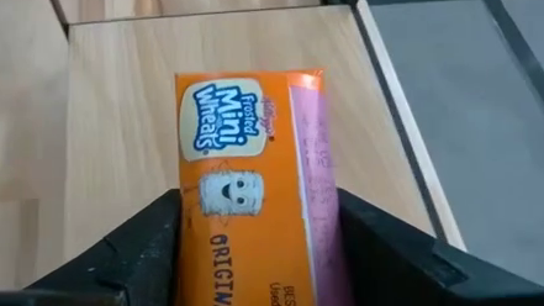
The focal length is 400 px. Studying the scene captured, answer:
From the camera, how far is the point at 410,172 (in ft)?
0.798

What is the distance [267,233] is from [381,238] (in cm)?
2.3

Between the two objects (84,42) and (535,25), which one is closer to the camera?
(84,42)

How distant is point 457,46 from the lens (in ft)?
4.724

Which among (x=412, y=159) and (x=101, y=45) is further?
(x=412, y=159)

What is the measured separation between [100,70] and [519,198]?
50.49 inches

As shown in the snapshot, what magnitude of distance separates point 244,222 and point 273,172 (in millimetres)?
14

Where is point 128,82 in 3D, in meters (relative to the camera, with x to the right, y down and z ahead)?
(-0.088, -0.044, 0.240)

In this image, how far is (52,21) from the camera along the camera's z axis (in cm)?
30.4

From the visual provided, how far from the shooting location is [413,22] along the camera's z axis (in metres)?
1.462

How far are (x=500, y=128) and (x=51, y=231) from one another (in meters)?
1.370

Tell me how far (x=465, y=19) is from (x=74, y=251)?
1615 mm

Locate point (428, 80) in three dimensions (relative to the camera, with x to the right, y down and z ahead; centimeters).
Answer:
(50.2, -23.4, 135.7)

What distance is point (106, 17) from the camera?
1.027ft

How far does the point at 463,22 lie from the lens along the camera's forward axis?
1491mm

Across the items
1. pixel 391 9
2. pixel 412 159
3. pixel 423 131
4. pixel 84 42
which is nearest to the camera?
pixel 84 42

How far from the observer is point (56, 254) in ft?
0.760

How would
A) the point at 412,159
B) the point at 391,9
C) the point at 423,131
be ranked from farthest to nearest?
the point at 391,9, the point at 423,131, the point at 412,159

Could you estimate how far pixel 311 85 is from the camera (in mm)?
107

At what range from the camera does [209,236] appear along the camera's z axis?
86 mm

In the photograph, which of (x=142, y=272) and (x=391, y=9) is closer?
(x=142, y=272)

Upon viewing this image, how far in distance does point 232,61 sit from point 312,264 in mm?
193

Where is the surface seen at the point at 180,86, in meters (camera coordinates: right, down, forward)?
(-0.024, -0.017, 0.103)
